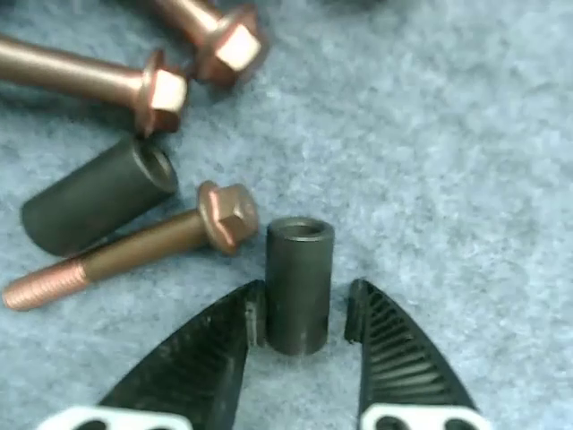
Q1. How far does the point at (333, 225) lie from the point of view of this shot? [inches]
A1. roughly 4.5 inches

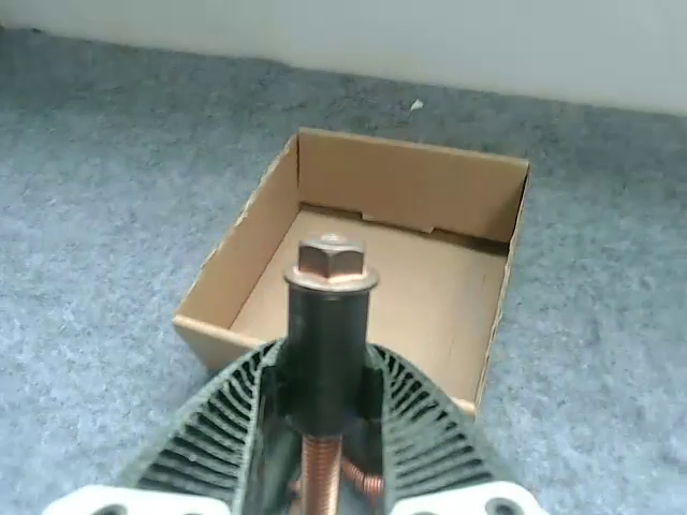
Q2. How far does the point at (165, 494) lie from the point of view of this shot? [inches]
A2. roughly 2.9 inches

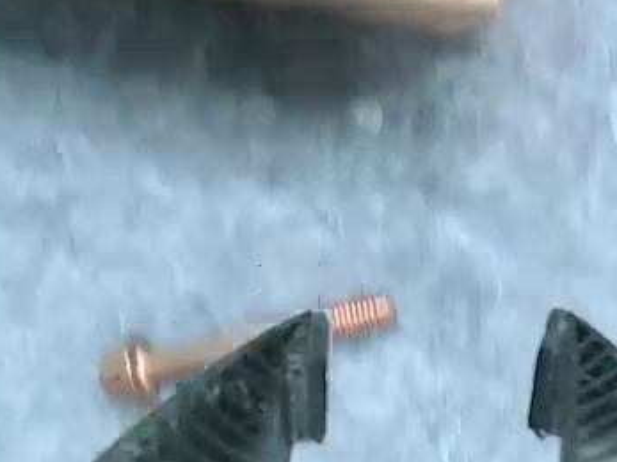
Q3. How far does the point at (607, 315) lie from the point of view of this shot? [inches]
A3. roughly 7.8 inches

